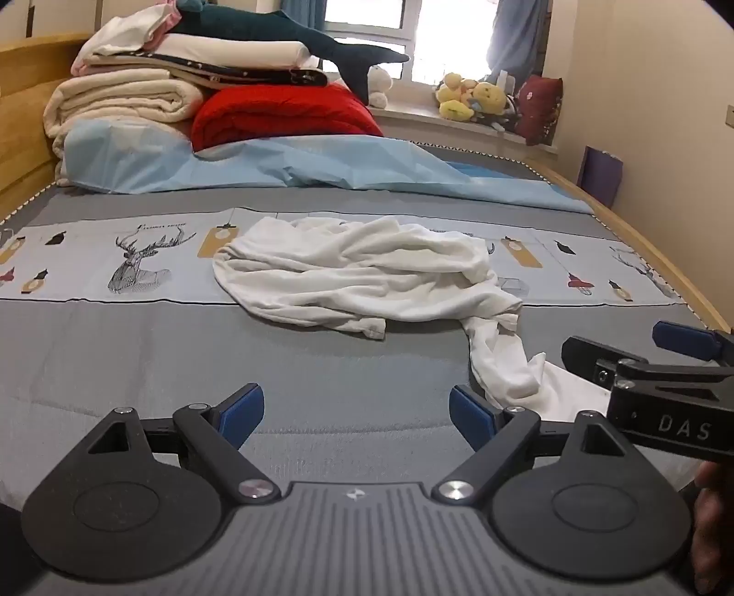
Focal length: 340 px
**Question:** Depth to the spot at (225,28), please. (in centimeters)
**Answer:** 78.8 centimeters

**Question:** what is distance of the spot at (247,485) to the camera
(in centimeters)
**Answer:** 6.0 centimeters

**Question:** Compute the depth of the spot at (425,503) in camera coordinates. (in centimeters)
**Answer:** 5.6 centimeters

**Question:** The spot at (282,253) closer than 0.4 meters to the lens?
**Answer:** no

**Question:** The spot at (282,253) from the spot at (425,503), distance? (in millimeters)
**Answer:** 502 millimeters

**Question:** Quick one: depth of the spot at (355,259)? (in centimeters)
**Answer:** 50.4 centimeters

